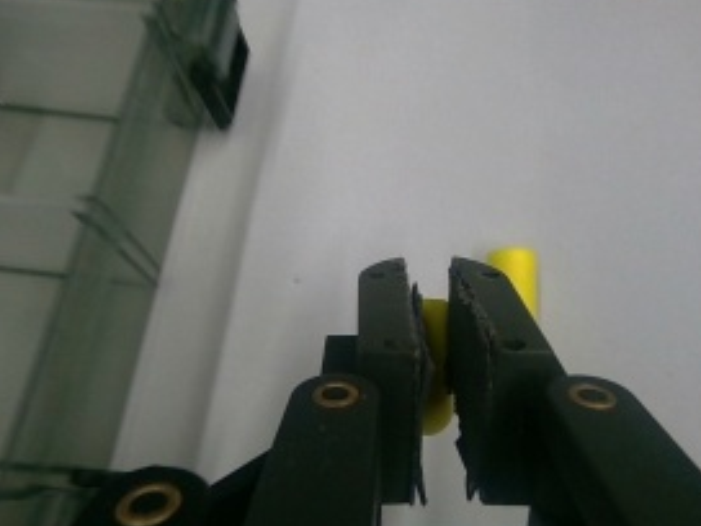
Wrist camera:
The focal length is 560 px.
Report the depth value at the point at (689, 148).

I'd say 0.158 meters.

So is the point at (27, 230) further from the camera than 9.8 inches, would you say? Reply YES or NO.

NO.

